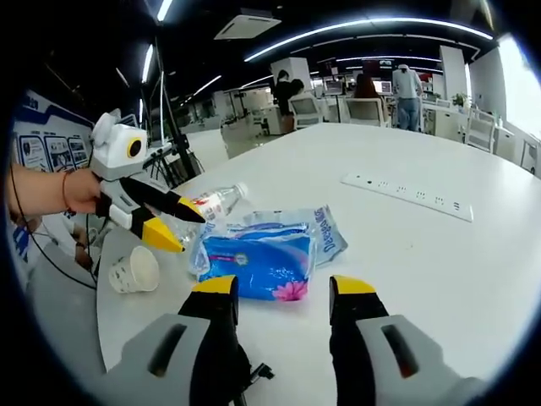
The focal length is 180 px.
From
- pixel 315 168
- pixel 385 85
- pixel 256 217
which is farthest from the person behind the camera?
pixel 385 85

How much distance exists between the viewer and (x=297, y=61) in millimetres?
4328

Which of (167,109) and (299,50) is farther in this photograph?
(299,50)

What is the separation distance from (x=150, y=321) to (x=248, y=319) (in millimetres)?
148

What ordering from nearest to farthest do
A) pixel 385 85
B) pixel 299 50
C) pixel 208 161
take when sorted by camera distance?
pixel 208 161
pixel 385 85
pixel 299 50

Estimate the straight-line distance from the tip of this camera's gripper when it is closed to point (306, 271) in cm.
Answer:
5.0

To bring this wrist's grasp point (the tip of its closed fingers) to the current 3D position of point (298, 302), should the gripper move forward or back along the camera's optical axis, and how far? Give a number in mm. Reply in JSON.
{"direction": "forward", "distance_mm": 39}

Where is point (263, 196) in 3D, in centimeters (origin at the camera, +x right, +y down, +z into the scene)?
(-3.3, -0.2, 37.1)

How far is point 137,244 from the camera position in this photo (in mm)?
305

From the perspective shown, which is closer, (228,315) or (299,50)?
(228,315)

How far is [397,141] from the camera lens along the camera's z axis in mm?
520

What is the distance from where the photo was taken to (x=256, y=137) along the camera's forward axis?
4.436m

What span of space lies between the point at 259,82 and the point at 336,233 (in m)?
5.966

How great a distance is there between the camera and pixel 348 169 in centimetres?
40.1

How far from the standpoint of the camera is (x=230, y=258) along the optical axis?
0.664 ft

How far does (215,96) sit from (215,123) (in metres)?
2.973

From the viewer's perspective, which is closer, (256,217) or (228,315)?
(228,315)

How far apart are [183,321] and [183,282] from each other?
19.5 cm

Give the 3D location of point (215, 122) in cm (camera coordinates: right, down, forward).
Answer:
(-100.6, -120.5, 254.6)

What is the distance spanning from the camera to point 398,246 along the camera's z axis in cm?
19.1

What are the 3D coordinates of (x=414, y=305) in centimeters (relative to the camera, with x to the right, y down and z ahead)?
(14.2, 11.3, 11.9)

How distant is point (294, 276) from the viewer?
172 millimetres

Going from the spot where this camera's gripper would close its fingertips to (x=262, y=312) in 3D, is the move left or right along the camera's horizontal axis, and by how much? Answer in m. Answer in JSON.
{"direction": "left", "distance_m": 0.029}

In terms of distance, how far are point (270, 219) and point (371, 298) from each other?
0.225 meters

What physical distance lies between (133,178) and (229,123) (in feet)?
17.293

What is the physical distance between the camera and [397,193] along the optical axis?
28.3 centimetres

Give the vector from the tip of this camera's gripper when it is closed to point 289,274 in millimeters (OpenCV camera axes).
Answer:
(0, 26, 48)
